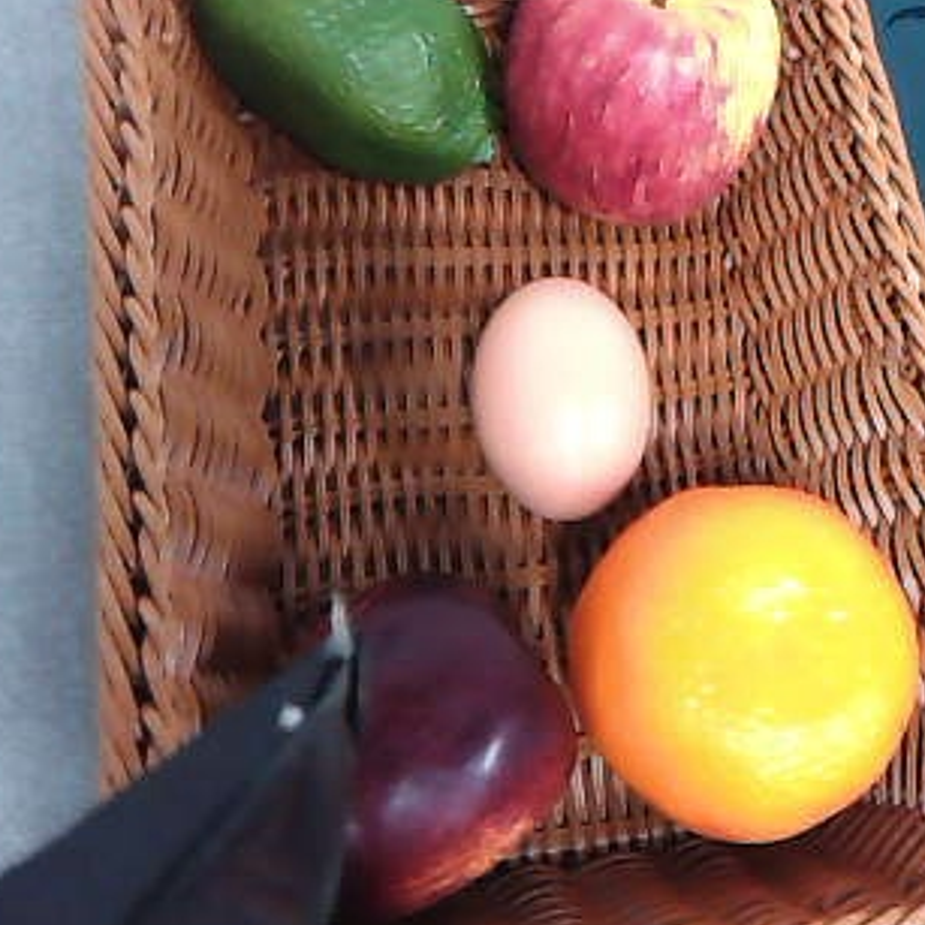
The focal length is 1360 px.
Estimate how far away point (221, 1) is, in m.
0.334
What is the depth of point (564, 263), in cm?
38.3
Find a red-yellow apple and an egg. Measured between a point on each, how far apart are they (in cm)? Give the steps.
Red-yellow apple: at (646, 43), depth ≈ 32.7 cm
Egg: at (558, 378), depth ≈ 32.3 cm
Offset in the image plane ≈ 8.3 cm
Depth offset = 32.7 - 32.3 = 0.4 cm
Straight-line distance = sqrt(offset in the image plane^2 + depth offset^2) = sqrt(8.3^2 + 0.4^2) = 8.3 cm
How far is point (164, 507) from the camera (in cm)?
27.5
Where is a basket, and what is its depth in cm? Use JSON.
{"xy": [290, 308], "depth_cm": 35.3}
